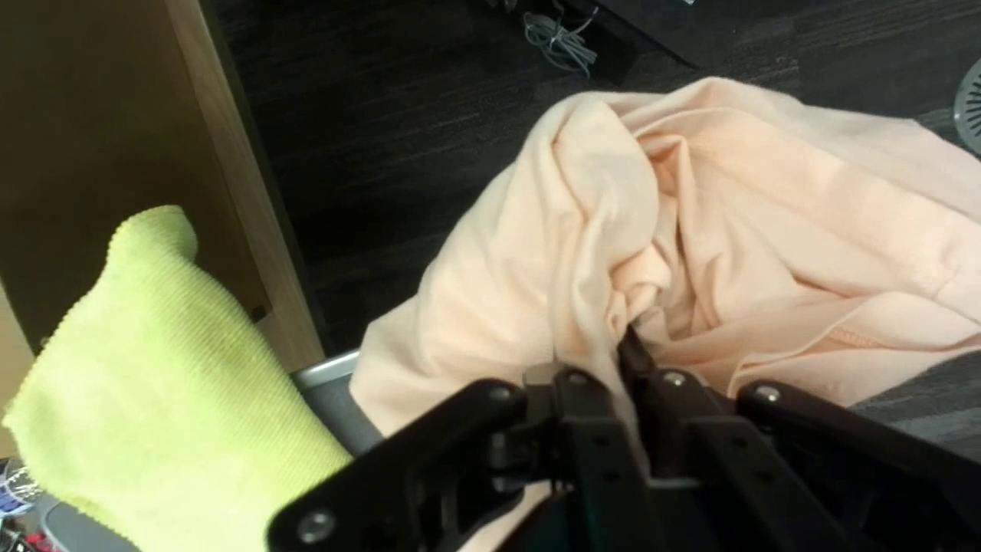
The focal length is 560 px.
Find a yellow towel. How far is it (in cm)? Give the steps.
Location: (172, 438)
Endpoints: (45, 488), (262, 339)
Size in pixels = √((262 − 45)² + (488 − 339)²) = 263 px
True size ≈ 9.4 cm
Distance from the camera = focal length × true size ÷ size in pixels = 560 × 9.4 ÷ 263 = 20.0 cm
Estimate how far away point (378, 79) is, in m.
1.249
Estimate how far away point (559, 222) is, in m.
0.145
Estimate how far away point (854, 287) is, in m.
0.158
